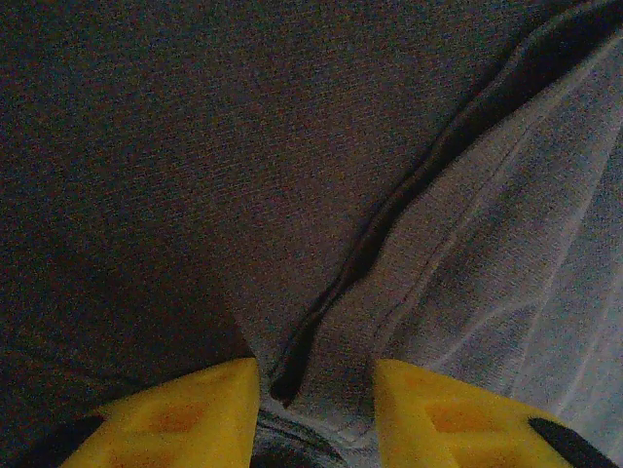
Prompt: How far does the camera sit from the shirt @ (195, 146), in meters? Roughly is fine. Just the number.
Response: 0.07

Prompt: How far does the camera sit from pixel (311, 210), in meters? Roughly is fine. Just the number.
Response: 0.08

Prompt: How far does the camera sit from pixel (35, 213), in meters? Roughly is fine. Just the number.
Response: 0.06

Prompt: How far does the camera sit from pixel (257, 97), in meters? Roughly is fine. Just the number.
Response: 0.07

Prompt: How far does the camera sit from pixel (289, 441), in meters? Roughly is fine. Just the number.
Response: 0.10

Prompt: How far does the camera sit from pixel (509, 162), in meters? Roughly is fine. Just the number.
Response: 0.09

